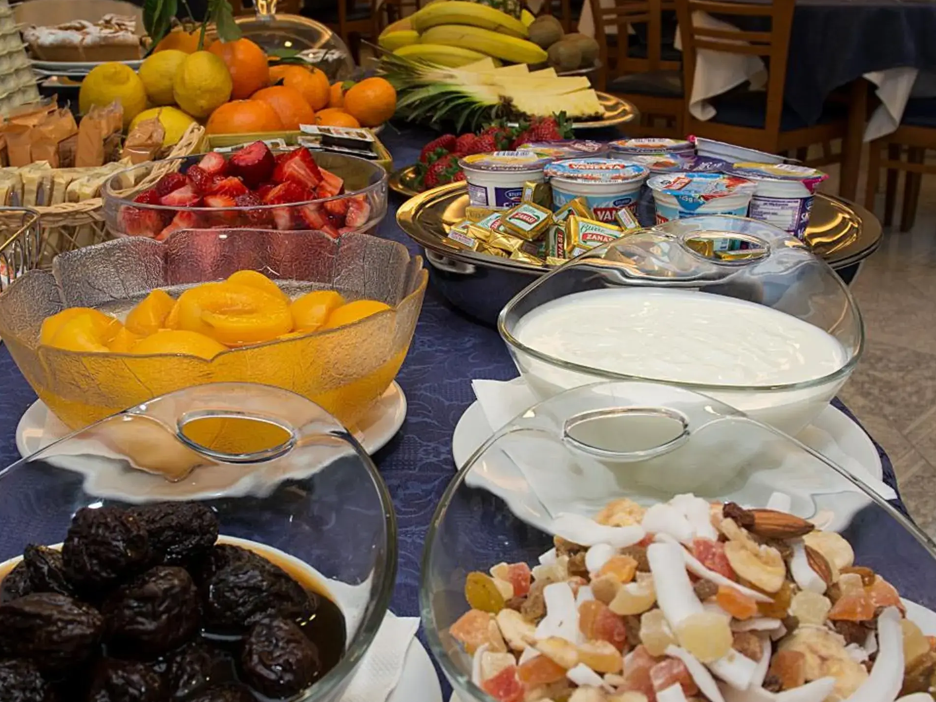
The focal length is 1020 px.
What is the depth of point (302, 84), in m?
1.799
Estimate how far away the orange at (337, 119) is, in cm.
168.2
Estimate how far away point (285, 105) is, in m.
1.666
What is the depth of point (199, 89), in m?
1.614
